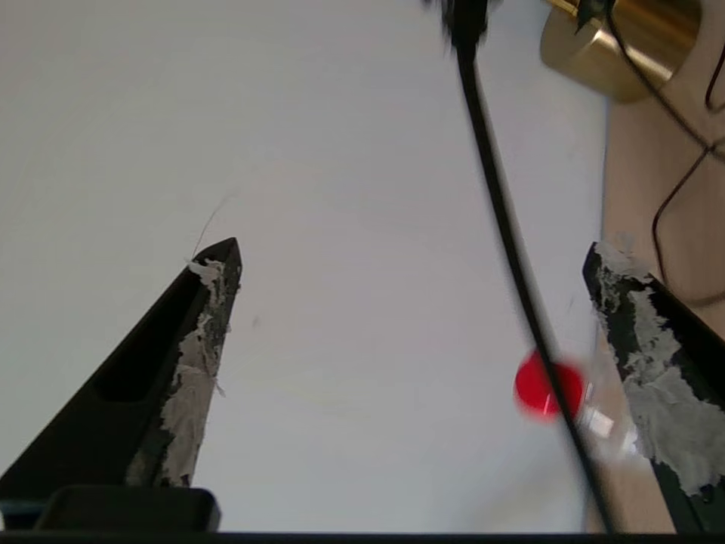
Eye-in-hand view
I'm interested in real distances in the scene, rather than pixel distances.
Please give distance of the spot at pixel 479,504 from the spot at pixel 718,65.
That's roughly 46.1 cm.

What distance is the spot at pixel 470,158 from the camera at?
It's about 48.4 cm away.

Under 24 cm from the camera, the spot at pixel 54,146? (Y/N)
N

